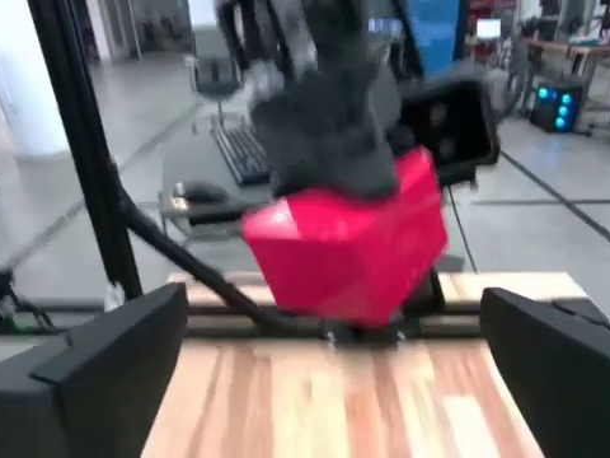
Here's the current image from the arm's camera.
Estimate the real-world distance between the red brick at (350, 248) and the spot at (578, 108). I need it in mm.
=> Approx. 5313mm
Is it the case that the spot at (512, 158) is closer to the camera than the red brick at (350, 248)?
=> No
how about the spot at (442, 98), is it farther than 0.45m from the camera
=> No
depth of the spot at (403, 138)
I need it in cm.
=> Approx. 20.1cm
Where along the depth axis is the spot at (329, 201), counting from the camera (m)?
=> Approx. 0.127m
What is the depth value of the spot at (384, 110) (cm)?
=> Approx. 16.7cm
